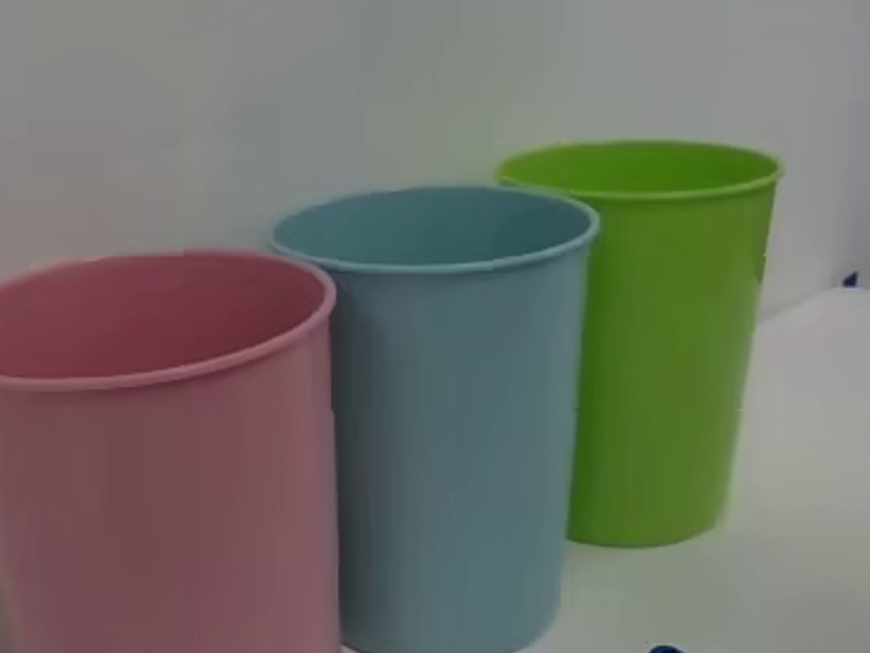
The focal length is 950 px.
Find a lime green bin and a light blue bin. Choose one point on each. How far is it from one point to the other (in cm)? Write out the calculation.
Lime green bin: pixel (675, 274), depth ≈ 51.6 cm
Light blue bin: pixel (455, 349), depth ≈ 42.6 cm
Offset in the image plane ≈ 14.3 cm
Depth offset = 51.6 - 42.6 = 9.0 cm
Total distance = √(offset in the image plane² + depth offset²) = √(14.3² + 9.0²) = 16.9 cm
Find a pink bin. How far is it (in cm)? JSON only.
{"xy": [155, 494], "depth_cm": 34.2}
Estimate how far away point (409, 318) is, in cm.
42.1
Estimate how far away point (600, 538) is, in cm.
59.5
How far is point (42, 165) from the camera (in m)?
0.449
